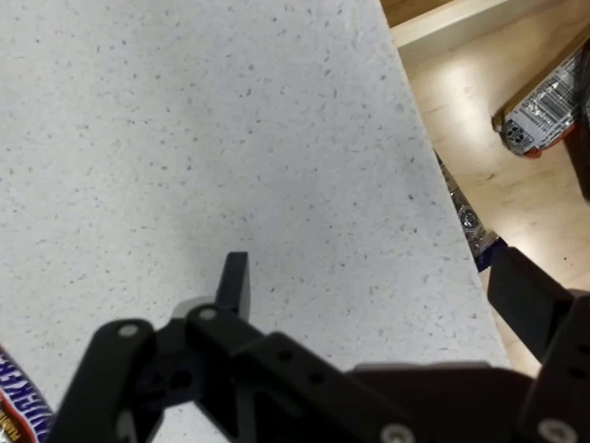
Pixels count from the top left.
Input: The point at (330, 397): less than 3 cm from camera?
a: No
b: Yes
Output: a
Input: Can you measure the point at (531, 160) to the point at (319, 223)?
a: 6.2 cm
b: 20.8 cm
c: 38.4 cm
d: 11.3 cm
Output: b
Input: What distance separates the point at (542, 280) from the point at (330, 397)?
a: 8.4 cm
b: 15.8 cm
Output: a
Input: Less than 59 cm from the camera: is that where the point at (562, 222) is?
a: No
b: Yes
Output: b
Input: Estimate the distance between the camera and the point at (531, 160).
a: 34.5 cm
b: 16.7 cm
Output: a
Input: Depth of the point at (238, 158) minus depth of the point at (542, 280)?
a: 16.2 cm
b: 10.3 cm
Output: b
